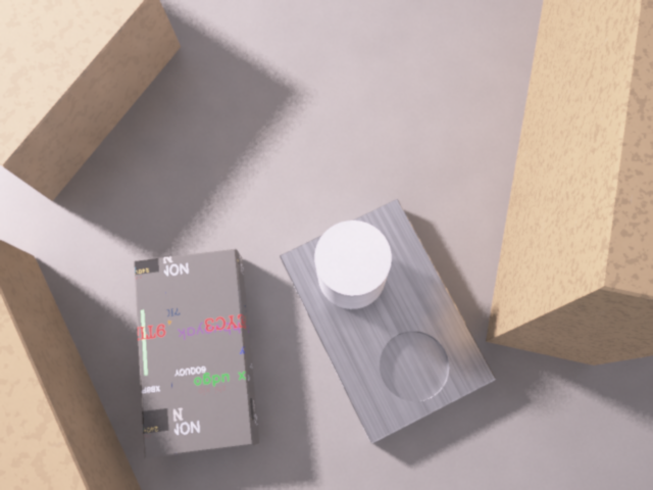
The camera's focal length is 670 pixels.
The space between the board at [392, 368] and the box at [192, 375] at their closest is 2 centimeters.
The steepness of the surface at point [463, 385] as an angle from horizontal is 0 deg.
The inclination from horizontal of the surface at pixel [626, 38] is 90 deg.
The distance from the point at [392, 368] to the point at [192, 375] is 8 centimeters.
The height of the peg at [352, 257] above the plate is 4 centimeters.
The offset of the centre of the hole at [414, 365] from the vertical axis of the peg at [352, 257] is 5 centimeters.
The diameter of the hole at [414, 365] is 3 centimeters.
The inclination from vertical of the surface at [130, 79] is 0 deg.
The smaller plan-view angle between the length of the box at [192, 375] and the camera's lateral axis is 83 deg.
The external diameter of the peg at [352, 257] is 3 centimeters.
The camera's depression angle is 76 deg.
